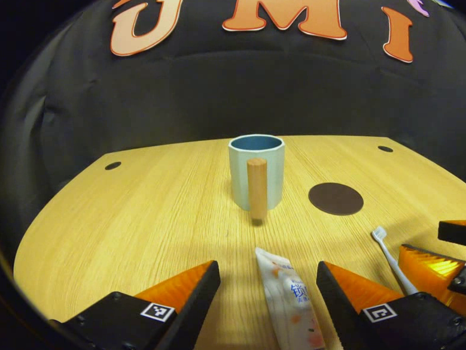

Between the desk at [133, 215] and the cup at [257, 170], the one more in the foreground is the cup.
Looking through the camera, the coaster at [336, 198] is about 0.292 m away.
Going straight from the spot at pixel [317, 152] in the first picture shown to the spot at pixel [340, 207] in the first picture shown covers 0.250 m.
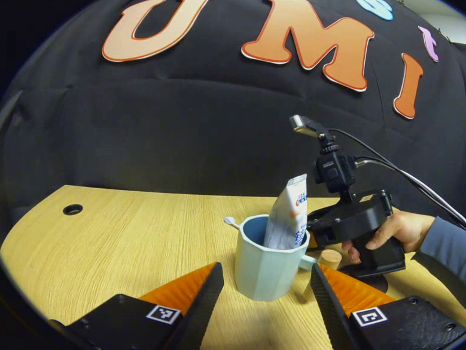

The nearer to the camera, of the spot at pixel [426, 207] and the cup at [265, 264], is the cup at [265, 264].
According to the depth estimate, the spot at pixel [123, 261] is 0.238 m from the camera.
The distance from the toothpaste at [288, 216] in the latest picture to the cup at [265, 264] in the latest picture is 0.061 m.
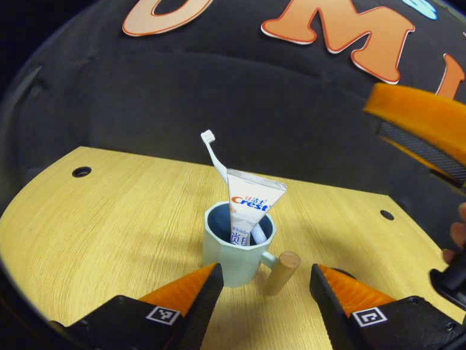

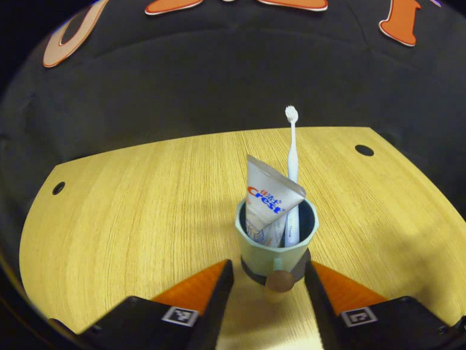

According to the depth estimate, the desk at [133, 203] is 0.310 m from the camera.
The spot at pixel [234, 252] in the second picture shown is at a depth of 0.307 m.
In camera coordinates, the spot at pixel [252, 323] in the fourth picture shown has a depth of 0.152 m.
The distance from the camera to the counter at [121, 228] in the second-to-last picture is 0.285 m.
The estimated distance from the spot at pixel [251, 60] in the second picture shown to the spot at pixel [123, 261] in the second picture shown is 0.521 m.
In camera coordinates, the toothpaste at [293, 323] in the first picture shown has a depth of 0.111 m.
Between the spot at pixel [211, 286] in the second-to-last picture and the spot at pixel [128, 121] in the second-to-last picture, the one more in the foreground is the spot at pixel [211, 286] in the second-to-last picture.
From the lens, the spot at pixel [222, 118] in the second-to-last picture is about 0.440 m away.
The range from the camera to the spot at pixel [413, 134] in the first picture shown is 0.539 m.
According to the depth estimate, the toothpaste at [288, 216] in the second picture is 0.172 m from the camera.
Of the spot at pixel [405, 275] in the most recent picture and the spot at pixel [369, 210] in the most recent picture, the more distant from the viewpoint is the spot at pixel [369, 210] in the most recent picture.
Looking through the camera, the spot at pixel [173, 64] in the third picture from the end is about 0.365 m away.
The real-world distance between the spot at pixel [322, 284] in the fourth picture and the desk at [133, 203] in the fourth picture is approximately 0.321 m.
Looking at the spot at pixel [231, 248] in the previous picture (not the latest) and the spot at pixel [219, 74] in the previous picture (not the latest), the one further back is the spot at pixel [219, 74] in the previous picture (not the latest).
